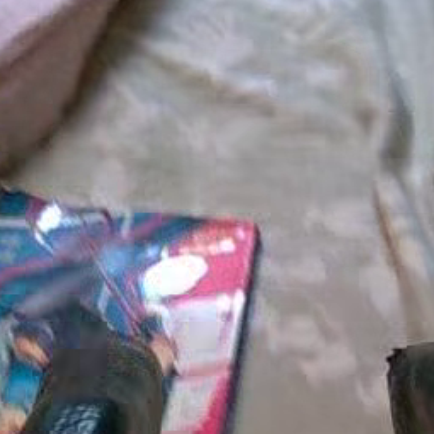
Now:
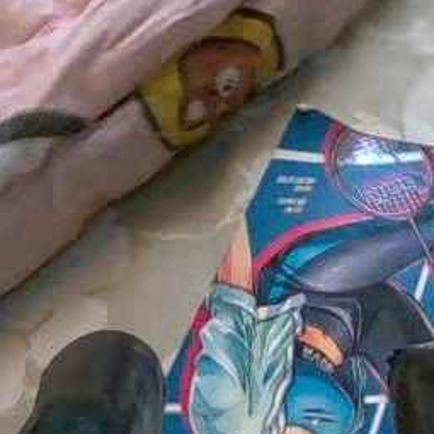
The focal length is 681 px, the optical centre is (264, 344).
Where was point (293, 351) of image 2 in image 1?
[7, 356]
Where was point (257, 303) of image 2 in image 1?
out of view
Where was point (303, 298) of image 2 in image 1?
[13, 319]
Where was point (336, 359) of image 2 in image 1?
[40, 358]
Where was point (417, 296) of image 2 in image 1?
[101, 308]
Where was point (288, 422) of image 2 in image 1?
[5, 405]
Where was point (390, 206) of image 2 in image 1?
[79, 251]
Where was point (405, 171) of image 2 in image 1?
[90, 227]
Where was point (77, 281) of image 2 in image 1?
out of view
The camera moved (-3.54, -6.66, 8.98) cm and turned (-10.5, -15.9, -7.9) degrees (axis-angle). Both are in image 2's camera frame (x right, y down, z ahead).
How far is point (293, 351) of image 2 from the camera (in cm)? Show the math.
Match in image 1: (7, 356)
Lens distortion: small
Without the rotation = (7, 356) rotated by (10.5, 15.9, 7.9) degrees = (214, 211)
Shift in y = 211 - 351 = -140 px
Pixels from centre = 211 - 344 = -133 px
Depth = (focal length × move down - pixels from centre × move ahead) / shift = (681 × (-6.66) - (-133) × 8.98) / (-140) = (-4535.46 - (-1194.34)) / (-140) = -3341.12 / (-140) = 23.9 cm
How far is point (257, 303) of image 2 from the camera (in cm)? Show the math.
Match in image 1: out of view, so can't triangulate
Depth by eye ≈ 25.6 cm
